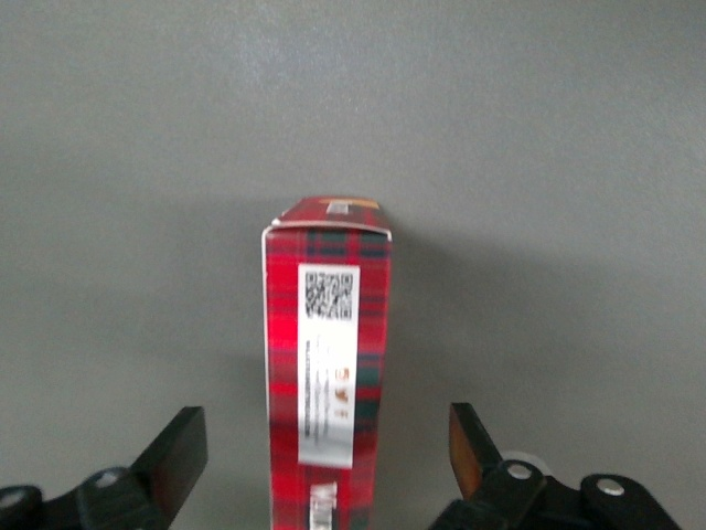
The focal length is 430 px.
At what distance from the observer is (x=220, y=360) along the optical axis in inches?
9.39

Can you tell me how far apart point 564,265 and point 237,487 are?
228mm

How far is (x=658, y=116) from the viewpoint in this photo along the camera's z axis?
8.07 inches

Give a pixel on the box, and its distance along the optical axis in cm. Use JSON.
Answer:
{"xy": [328, 364], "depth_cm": 14.6}

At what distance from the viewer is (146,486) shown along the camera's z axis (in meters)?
0.109

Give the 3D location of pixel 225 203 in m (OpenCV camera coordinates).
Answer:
(-0.066, -0.034, 0.217)

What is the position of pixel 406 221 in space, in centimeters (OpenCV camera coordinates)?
(2.6, -2.5, 21.8)

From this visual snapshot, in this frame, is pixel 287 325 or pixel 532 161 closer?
pixel 287 325

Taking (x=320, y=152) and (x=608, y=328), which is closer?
(x=320, y=152)

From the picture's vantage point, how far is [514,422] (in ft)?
0.804

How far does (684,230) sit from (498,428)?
0.473 ft

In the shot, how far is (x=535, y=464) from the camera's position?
0.251 m

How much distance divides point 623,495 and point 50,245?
0.263 m

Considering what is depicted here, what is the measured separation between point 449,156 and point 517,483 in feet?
0.502

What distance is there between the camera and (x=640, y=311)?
0.749 feet

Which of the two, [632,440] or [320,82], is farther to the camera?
[632,440]

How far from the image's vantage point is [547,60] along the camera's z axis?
0.199 m

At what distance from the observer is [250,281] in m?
0.227
